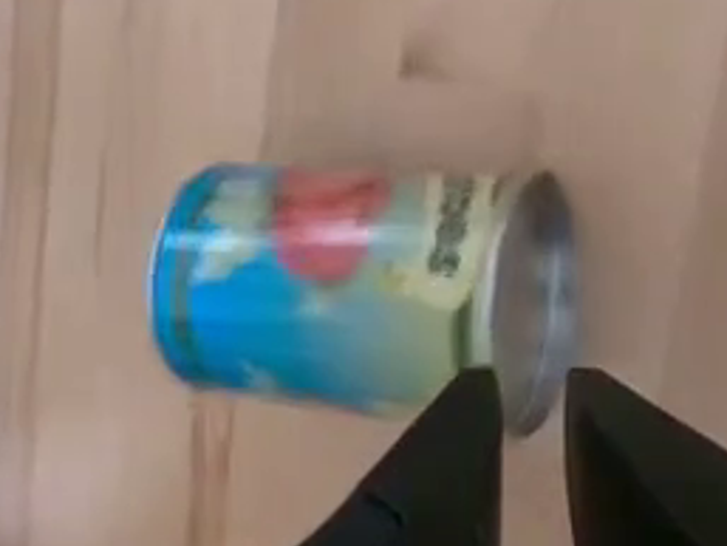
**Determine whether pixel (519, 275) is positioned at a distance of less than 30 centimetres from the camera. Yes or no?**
Yes.

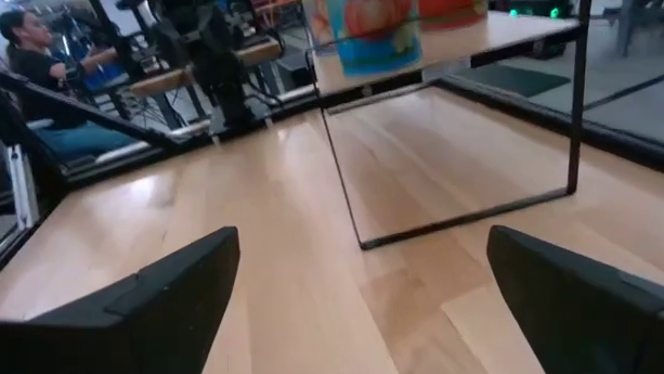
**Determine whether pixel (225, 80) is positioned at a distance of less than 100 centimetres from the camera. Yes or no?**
Yes.

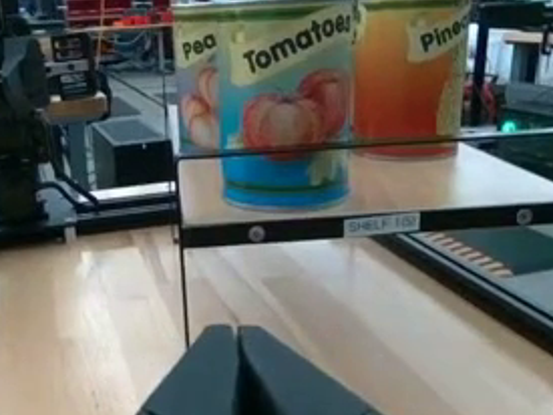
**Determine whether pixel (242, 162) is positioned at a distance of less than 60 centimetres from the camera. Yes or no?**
Yes.

